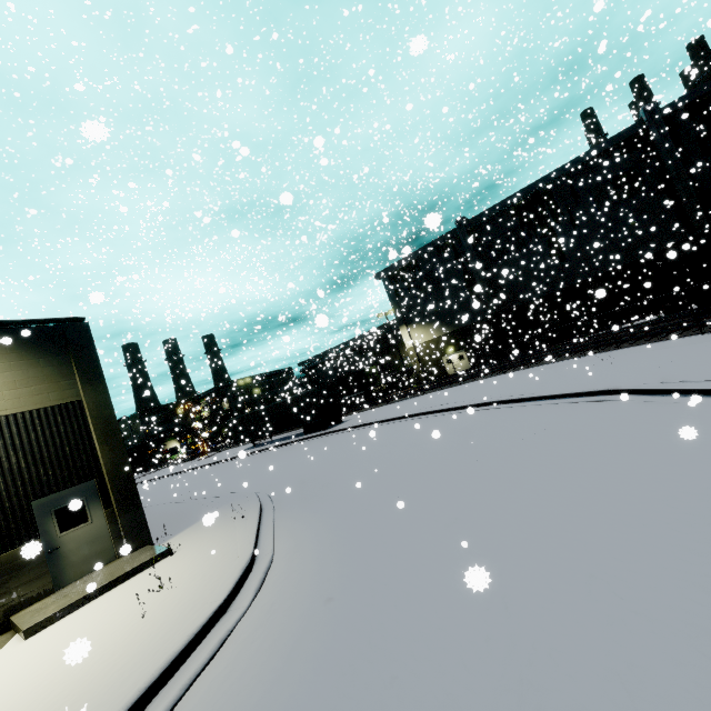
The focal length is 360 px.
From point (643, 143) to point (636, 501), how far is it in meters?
38.2

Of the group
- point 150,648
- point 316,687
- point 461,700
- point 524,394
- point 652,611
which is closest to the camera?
point 461,700

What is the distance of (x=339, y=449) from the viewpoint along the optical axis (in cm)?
1938

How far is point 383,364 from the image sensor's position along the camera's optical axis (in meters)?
51.7

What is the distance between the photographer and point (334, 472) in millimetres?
14219

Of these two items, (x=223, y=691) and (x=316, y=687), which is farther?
(x=223, y=691)

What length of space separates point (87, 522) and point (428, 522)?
10129 mm

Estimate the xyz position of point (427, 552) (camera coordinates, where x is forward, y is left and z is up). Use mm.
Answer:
(6000, -1209, -3328)

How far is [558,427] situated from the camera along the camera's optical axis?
10164mm

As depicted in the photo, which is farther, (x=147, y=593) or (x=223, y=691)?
(x=147, y=593)

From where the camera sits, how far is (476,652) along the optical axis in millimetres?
3742

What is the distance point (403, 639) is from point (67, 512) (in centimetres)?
1082

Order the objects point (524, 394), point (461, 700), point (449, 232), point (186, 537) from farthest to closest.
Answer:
point (449, 232) > point (524, 394) > point (186, 537) > point (461, 700)

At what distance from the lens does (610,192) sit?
32344 millimetres

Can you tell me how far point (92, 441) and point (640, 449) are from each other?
14.5m

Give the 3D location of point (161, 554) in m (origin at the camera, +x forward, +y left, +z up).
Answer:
(9.74, 5.31, -5.46)

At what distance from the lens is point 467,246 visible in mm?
38562

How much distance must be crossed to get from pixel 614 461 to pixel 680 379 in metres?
4.95

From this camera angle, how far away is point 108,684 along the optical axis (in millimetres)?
4977

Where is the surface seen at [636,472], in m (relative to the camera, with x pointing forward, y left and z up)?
(6.21, -4.90, -2.05)

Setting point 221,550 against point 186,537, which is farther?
point 186,537

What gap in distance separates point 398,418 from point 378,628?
17742 millimetres

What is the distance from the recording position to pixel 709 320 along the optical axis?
1595 centimetres
